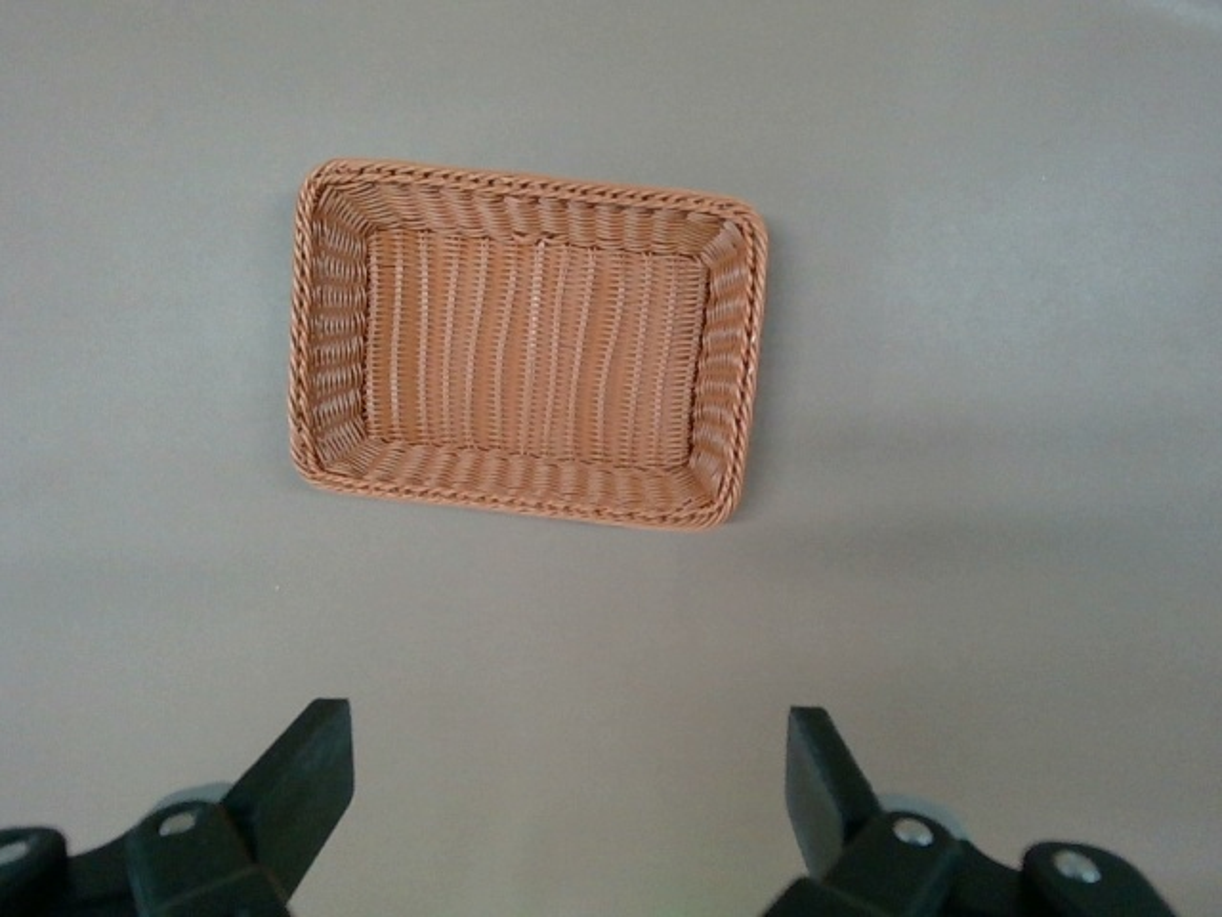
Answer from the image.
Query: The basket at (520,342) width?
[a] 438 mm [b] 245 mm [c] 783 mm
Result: b
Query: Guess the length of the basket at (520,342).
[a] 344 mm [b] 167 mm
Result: a
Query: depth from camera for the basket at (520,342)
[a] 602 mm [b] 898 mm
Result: a
